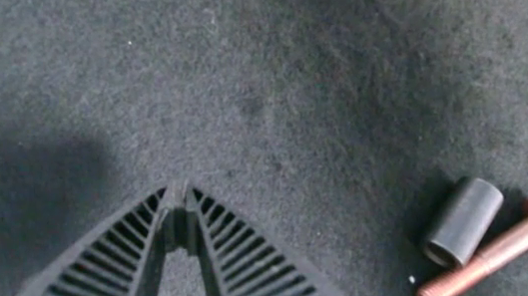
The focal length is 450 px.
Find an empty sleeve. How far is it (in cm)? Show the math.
Position in the image: (461, 223)
Endpoints: (437, 263), (487, 181)
Span in the image = sqrt((487 - 437)^2 + (263 - 181)^2) = 96 px
Actual span: about 3.6 cm
Distance from the camera = focal length * actual span / span in the image = 450 * 3.6 / 96 = 16.9 cm
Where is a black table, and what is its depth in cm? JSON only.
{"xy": [115, 18], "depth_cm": 15.7}
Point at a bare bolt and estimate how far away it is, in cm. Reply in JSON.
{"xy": [484, 255], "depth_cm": 16.8}
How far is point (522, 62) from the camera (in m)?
0.199
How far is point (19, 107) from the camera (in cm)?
14.3
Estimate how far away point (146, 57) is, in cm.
15.6
